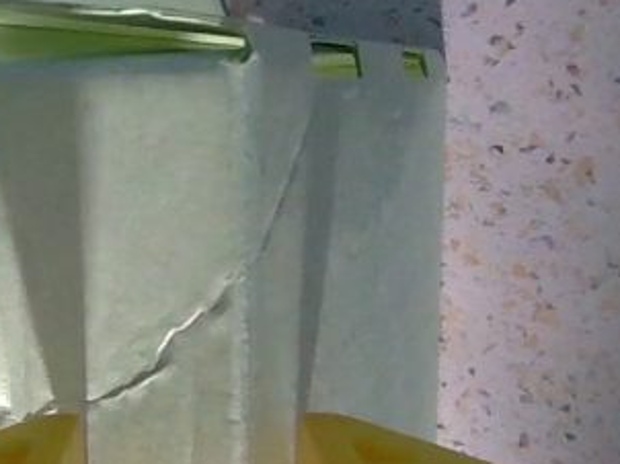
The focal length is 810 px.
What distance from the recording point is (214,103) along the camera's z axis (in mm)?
80

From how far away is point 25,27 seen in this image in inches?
3.59

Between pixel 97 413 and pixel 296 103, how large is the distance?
0.134ft

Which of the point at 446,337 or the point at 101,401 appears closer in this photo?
the point at 101,401

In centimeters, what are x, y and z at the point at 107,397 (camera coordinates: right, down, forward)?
(-2.2, 1.8, 8.9)

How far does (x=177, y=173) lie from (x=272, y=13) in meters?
0.11

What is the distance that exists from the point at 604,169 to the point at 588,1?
0.03 m

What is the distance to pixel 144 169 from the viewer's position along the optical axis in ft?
0.27

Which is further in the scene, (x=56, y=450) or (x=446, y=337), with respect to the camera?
(x=446, y=337)

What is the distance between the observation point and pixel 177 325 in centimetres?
8.5

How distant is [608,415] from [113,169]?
12.5 centimetres

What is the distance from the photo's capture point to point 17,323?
9.1 cm

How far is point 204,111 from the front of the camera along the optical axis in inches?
3.15

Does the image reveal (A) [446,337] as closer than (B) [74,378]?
No

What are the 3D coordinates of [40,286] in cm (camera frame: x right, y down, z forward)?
(-3.0, 0.6, 8.8)

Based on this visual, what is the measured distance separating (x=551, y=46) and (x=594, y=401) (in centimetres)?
7.0

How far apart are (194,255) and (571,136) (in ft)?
0.34

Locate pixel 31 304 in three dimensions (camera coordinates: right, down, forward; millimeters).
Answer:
(-32, 8, 89)

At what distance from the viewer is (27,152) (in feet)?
0.28

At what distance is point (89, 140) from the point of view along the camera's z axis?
8.3cm

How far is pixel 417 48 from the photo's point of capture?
0.17 meters
